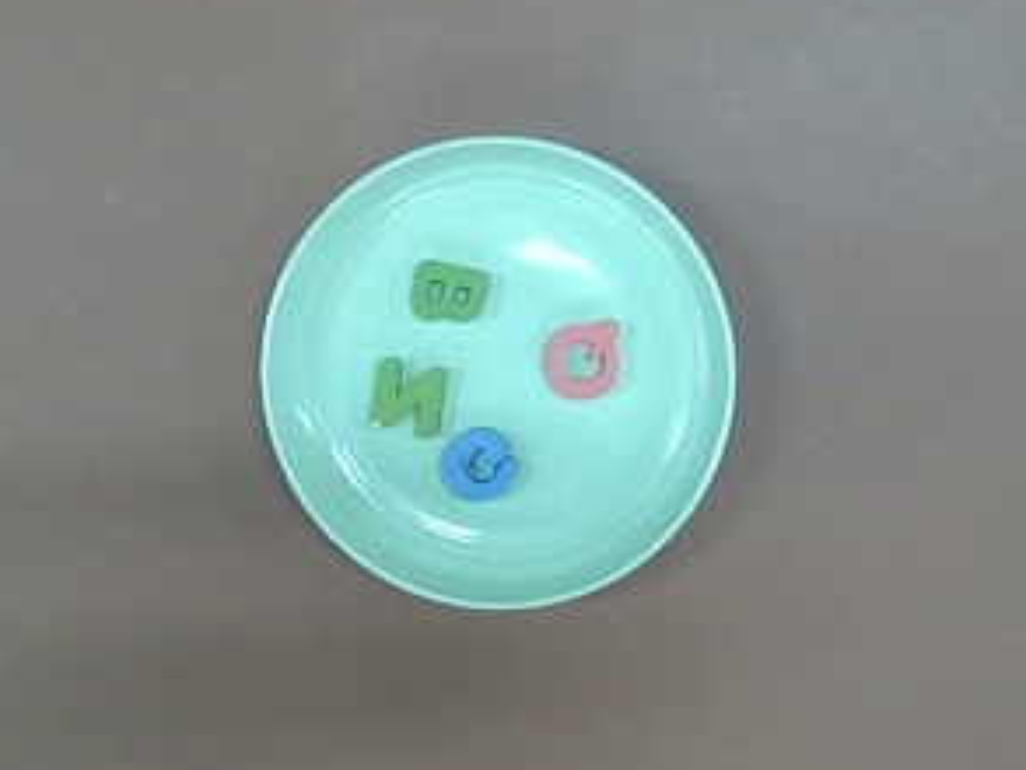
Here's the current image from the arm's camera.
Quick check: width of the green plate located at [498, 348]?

197 millimeters

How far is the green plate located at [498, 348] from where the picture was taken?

585 millimeters

